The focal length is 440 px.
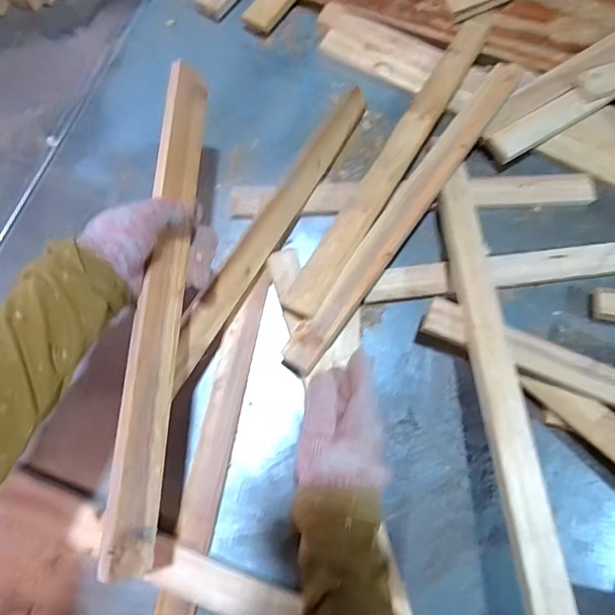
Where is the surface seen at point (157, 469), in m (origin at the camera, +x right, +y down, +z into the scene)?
(-0.126, 0.137, 0.372)

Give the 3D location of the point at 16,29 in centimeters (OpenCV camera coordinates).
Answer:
(-42.0, -40.1, 63.8)

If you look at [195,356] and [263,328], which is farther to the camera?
[263,328]

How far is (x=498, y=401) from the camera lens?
1.437 ft

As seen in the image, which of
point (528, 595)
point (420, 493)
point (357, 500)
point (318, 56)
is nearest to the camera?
point (357, 500)

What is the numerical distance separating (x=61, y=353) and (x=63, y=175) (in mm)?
360

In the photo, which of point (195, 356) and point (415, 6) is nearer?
point (195, 356)

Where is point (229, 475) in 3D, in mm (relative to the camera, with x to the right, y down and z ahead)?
(-88, 189, 497)

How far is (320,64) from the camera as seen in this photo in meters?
0.632

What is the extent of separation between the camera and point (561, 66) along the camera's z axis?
24.83 inches

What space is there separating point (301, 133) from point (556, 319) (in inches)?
16.52

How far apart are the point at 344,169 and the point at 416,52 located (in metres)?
0.217

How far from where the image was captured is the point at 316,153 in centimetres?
55.3

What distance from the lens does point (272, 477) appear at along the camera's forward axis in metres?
0.502

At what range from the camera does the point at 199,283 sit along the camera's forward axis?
429 mm

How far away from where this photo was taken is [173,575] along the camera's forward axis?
0.435m

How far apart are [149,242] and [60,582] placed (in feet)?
1.212

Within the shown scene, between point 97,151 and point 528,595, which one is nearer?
point 528,595

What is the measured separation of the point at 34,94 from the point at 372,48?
477mm

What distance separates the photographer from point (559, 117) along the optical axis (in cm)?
60.3

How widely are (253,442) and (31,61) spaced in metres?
0.613

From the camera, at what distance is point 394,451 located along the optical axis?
515 mm

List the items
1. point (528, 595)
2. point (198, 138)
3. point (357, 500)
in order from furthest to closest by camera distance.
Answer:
point (198, 138) > point (528, 595) > point (357, 500)
